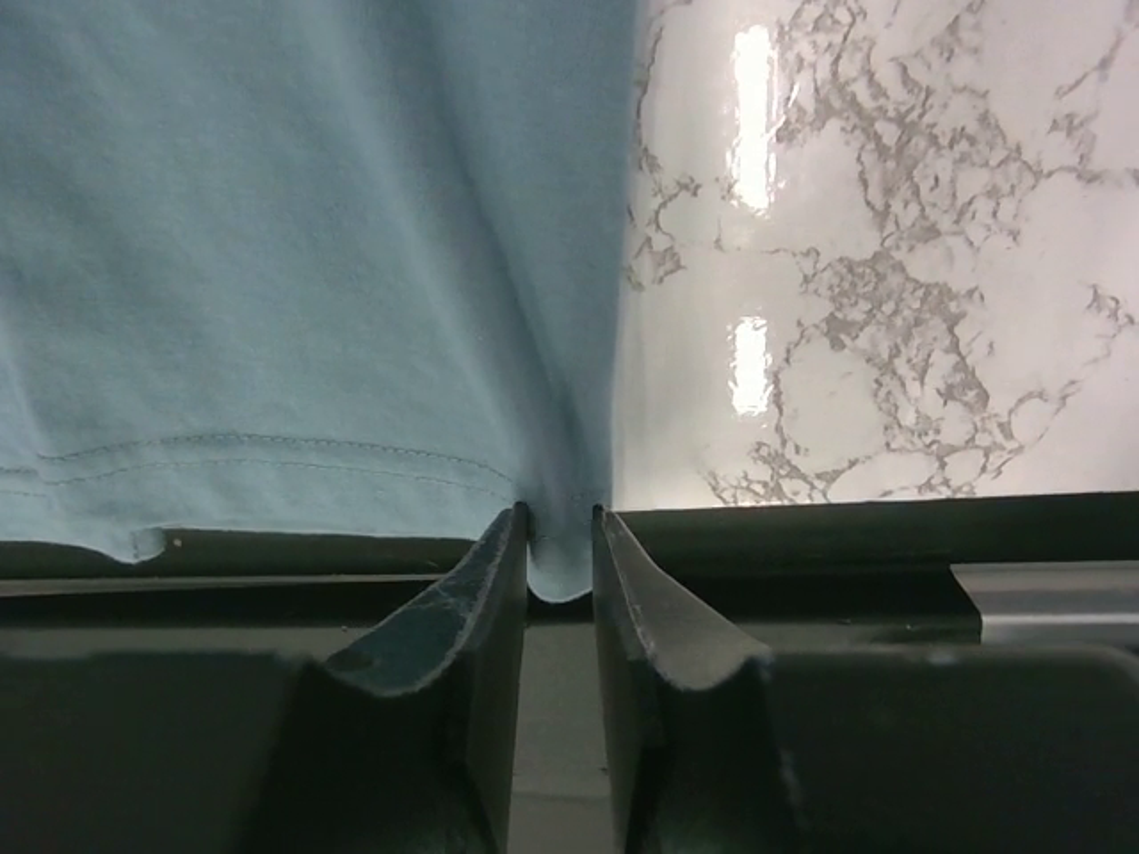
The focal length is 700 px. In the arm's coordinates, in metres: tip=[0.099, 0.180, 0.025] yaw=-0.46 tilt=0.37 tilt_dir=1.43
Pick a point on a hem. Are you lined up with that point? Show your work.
Hem: pixel (306, 486)
Spot straight below the gripper: (563, 495)
Offset right in the image ~ -0.062 m
Offset up in the image ~ -0.002 m
Image right, in the arm's axes = (cos(yaw), sin(yaw)) = (cos(-0.46), sin(-0.46)) = (0.896, -0.444)
Image up, in the arm's axes = (-sin(yaw), cos(yaw)) = (0.444, 0.896)
Move = offset right * image right + offset up * image up = -0.062 * (0.896, -0.444) + (-0.002) * (0.444, 0.896) = (-0.056, 0.026) m
New position = tip + move = (0.099, 0.180) + (-0.056, 0.026) = (0.043, 0.206) m
Distance to move = sqrt((-0.056)**2 + 0.026**2) = 0.062 m
Lined up (within 0.02 m)? 0.062 >= 0.02, so no
